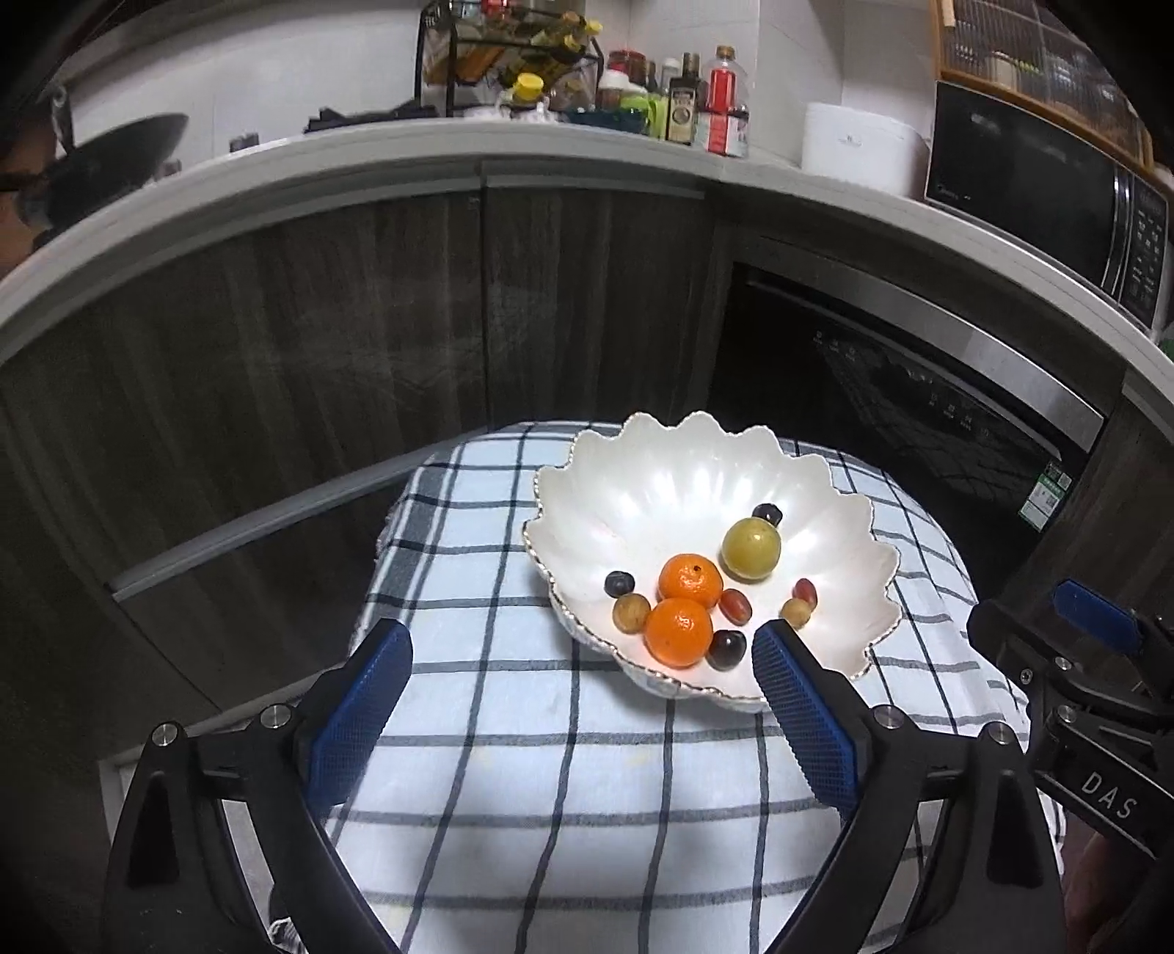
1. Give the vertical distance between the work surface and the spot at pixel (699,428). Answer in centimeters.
roughly 5.6 cm
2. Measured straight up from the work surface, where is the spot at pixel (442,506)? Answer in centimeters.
roughly 0.0 cm
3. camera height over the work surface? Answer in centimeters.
roughly 27.0 cm
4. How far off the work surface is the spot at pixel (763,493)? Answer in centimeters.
roughly 2.4 cm
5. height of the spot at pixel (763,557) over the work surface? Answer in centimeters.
roughly 3.4 cm
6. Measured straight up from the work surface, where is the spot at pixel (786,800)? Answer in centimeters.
roughly 0.0 cm
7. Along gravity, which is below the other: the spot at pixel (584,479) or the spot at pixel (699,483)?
the spot at pixel (699,483)
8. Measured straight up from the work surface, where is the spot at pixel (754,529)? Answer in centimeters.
roughly 4.6 cm
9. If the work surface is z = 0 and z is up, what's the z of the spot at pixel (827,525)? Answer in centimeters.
roughly 3.1 cm
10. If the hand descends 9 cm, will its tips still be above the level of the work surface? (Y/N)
Y
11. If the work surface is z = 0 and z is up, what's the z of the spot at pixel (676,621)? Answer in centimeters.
roughly 4.1 cm
